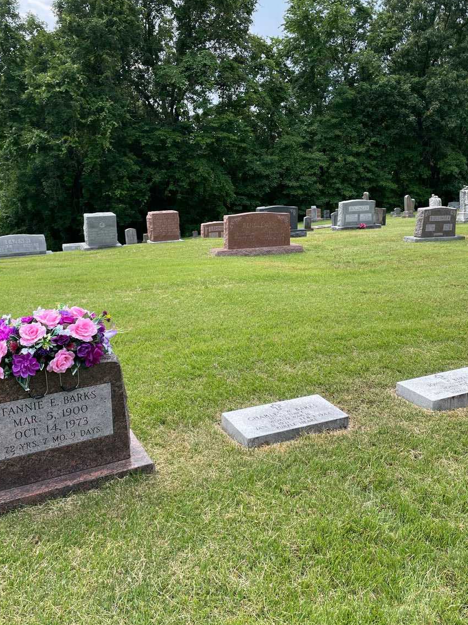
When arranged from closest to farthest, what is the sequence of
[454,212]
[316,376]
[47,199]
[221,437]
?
[221,437]
[316,376]
[454,212]
[47,199]

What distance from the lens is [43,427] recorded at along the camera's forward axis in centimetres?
267

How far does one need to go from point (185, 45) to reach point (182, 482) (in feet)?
90.9

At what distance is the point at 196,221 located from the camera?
26.1 metres

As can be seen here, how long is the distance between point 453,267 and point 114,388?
314 inches

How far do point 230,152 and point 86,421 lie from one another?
2512 cm

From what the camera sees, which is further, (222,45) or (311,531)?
(222,45)

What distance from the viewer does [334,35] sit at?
30.2 metres

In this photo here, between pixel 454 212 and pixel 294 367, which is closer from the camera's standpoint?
pixel 294 367

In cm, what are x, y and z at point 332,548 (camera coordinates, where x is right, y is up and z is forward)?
(46, -109, 219)

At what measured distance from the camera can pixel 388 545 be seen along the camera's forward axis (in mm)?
2200

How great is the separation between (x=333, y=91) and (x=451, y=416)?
3177cm

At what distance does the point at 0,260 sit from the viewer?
1457cm

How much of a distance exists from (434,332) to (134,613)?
13.9 ft

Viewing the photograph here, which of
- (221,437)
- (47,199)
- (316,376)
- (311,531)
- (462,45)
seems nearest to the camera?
(311,531)

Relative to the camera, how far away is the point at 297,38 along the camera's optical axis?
1201 inches

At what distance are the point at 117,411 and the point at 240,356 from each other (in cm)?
196

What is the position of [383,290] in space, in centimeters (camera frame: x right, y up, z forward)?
(234, 34, 722)

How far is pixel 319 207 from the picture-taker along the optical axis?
2964 centimetres

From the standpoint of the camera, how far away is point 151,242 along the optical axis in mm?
17441

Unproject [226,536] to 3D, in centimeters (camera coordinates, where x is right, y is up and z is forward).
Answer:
(-4, -108, 232)

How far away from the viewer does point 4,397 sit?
253cm

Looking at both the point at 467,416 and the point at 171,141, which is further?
the point at 171,141
